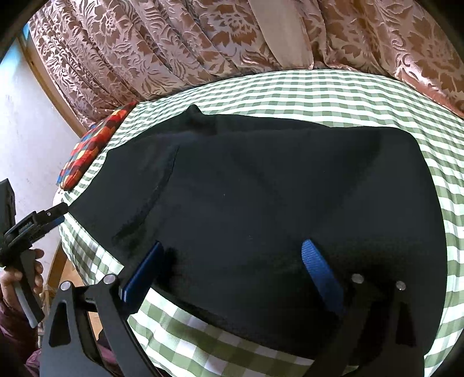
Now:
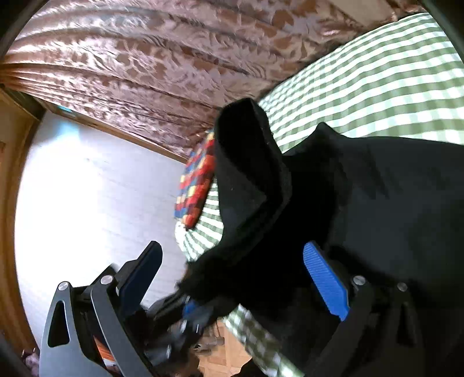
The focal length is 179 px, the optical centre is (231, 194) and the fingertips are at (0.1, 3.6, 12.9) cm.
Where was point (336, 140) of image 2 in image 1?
[198, 116]
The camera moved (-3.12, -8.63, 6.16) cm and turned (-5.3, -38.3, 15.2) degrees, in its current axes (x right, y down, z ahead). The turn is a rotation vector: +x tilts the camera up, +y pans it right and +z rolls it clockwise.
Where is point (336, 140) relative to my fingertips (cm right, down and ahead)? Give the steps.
Same point in image 1: (198, 116)
Lens distortion: large, but it has little effect on this depth
Without the rotation = (198, 116) rotated by (5.3, 38.3, -15.2) degrees = (299, 84)
Shift in y = 84 - 140 = -56 px
Pixels from centre = 84 - 194 = -110 px
Depth = (focal length · move down - pixels from centre · move ahead) / shift = (179 · (-8.63) - (-110) · 6.16) / (-56) = (-1544.77 - (-677.6)) / (-56) = -867.17 / (-56) = 15.5 cm
Right of the camera ≈ 10.9 cm
Down from the camera ≈ -5.5 cm
Offset = (right, down, depth) - fingertips = (10.9, -5.5, 15.5) - (0.1, 3.6, 12.9) = (10.8, -9.1, 2.6) cm
Is that point where the fingertips would close? no
